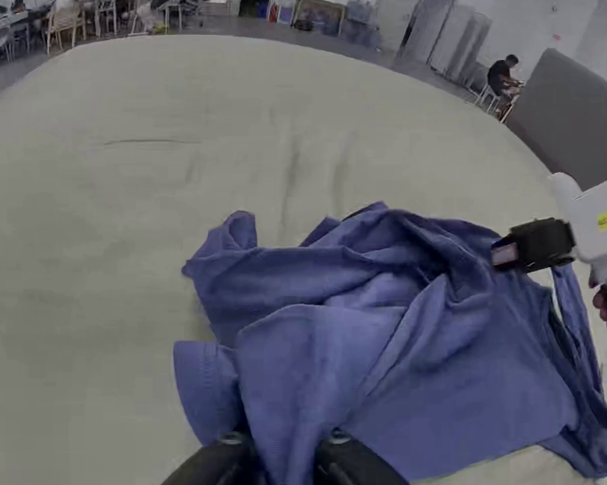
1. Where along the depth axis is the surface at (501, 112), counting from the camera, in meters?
4.018m
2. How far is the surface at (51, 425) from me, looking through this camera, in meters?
0.114m
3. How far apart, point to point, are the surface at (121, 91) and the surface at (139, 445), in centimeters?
59.6cm
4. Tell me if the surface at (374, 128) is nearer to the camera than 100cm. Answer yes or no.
yes
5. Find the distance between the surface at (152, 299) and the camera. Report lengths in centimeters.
19.8cm
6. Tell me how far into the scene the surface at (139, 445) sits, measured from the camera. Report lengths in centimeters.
12.8cm
